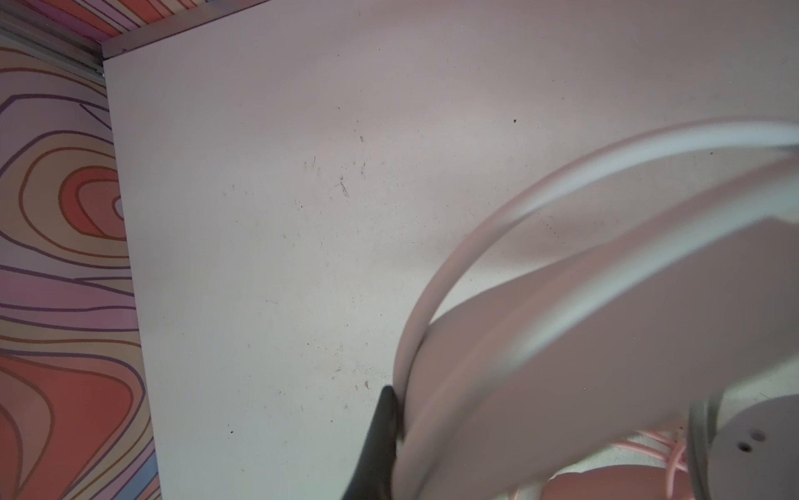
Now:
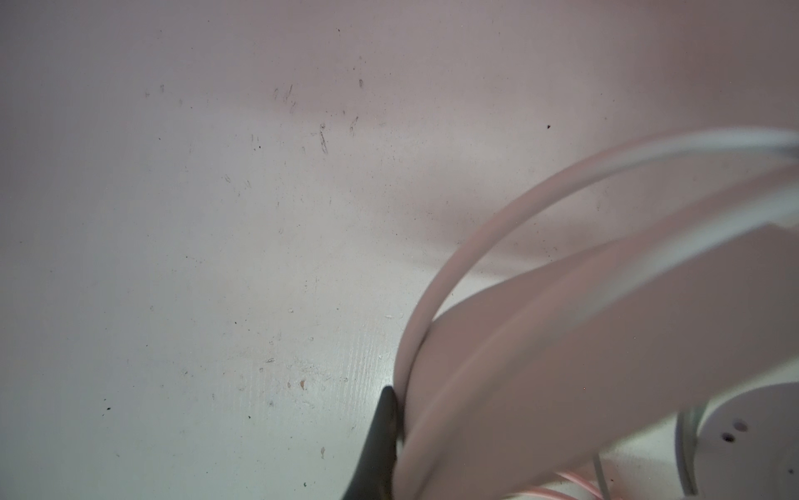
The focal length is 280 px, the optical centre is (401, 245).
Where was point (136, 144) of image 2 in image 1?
[222, 230]
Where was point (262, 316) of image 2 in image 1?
[326, 334]
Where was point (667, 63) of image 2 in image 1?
[604, 36]
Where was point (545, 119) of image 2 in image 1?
[511, 115]
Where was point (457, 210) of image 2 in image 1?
[458, 209]
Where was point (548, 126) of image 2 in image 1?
[515, 120]
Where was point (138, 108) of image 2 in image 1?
[221, 204]
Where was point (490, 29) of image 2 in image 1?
[447, 66]
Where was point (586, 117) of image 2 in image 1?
[545, 102]
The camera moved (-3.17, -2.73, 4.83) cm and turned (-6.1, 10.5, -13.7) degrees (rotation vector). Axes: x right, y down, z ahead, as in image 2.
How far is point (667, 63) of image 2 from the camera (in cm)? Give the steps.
In image 1: (604, 36)
Lens distortion: small, but non-square pixels can throw off triangulation
Depth by eye ≈ 21.4 cm
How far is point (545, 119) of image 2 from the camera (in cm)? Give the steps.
In image 1: (511, 115)
Lens distortion: small, but non-square pixels can throw off triangulation
Depth by eye ≈ 22.1 cm
